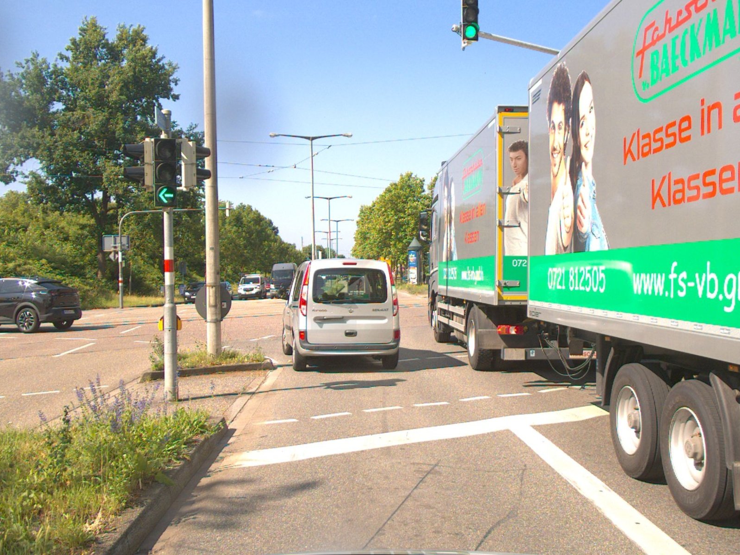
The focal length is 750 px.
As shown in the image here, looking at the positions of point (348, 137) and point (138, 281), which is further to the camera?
point (138, 281)

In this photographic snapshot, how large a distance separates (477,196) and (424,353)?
17.3 ft

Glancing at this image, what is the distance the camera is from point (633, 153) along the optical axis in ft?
18.7

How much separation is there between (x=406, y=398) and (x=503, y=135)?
139 inches

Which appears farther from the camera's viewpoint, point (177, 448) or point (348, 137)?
point (348, 137)

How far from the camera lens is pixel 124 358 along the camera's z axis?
15238 millimetres

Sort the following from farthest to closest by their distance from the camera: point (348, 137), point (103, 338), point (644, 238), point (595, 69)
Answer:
point (348, 137), point (103, 338), point (595, 69), point (644, 238)

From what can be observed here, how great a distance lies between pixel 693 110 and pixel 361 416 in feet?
15.6

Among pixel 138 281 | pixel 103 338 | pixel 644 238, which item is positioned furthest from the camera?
pixel 138 281

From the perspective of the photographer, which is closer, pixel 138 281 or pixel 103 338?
pixel 103 338

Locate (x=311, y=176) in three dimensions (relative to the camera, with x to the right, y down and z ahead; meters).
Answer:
(-3.76, -6.22, 48.23)

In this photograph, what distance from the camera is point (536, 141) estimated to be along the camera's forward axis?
33.1ft

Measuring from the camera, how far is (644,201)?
5475 millimetres

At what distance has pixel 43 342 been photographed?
19457mm

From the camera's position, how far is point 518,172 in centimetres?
1012

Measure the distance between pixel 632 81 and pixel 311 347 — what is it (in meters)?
6.86

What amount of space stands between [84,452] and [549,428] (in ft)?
14.7

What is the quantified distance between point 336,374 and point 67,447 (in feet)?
21.2

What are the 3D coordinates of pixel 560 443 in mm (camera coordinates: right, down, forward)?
(1761, 1463, 6896)

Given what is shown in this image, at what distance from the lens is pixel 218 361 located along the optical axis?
1215 centimetres

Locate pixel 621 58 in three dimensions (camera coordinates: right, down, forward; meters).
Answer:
(2.02, -1.68, 5.99)

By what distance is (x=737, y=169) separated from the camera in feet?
13.7

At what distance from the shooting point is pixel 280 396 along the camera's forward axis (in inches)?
379
